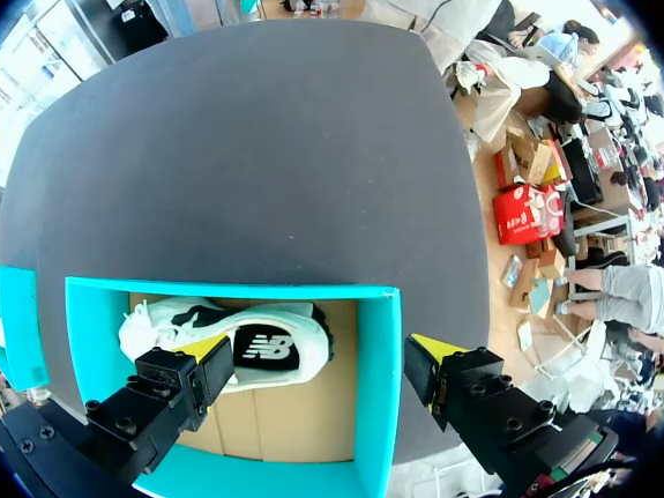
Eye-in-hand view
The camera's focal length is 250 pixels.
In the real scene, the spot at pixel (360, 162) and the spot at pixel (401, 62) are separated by thirty centimetres, point to point.
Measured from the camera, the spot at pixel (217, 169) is thirty-three centimetres away.
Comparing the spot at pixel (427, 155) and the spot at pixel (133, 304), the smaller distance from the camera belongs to the spot at pixel (133, 304).
